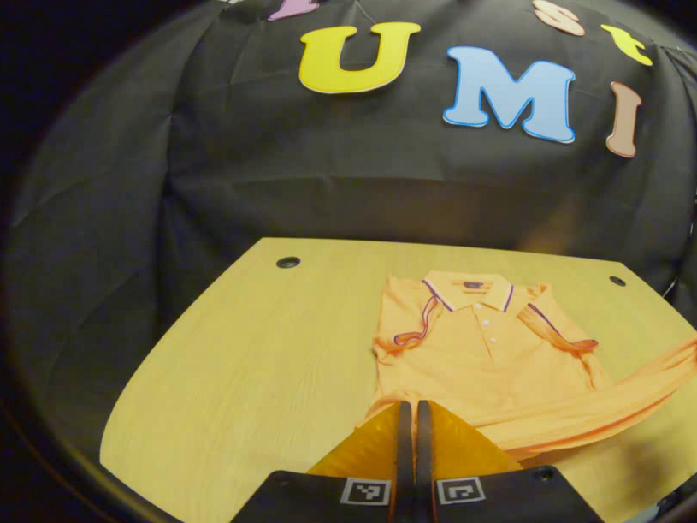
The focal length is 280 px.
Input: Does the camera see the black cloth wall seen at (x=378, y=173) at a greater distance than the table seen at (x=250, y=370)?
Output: Yes
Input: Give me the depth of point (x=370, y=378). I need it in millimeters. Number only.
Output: 329
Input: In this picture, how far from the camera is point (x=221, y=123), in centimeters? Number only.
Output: 71.9
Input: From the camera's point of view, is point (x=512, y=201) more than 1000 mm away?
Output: No
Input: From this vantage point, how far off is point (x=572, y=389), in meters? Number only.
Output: 0.243
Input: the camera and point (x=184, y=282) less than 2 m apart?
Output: Yes
